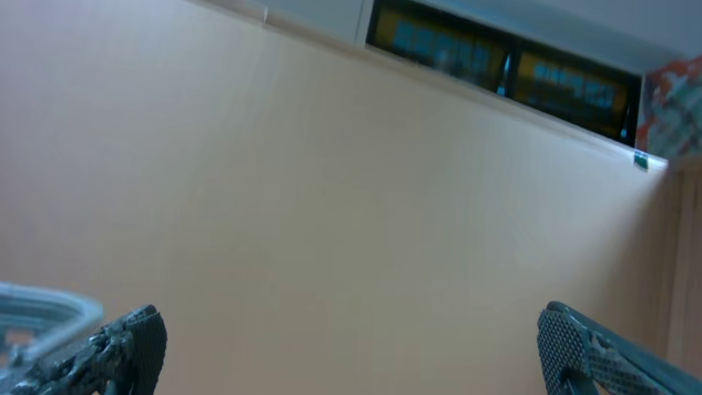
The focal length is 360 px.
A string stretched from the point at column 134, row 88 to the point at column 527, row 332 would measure 90.2 centimeters.
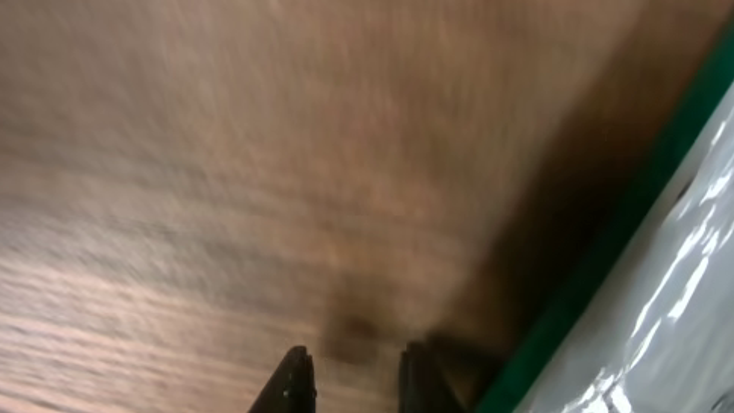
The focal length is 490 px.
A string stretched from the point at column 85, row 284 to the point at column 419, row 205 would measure 7.2 centimeters.
